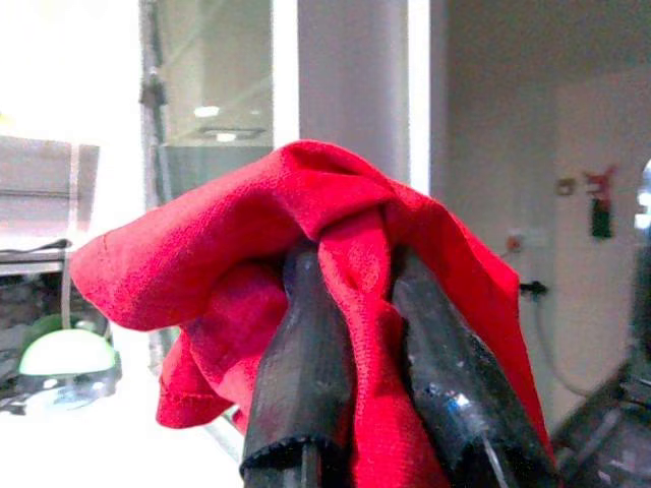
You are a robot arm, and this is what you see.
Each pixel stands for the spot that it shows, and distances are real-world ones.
<question>How far is the spot at pixel 49,384 to the spot at pixel 211,270? Roughly is fine.</question>
<answer>approximately 99 centimetres</answer>
<question>depth of the spot at pixel 267,332
Roughly is fine.</question>
<answer>approximately 9 centimetres</answer>
<question>depth from camera for the spot at pixel 34,392
Roughly is fine.</question>
<answer>approximately 86 centimetres</answer>
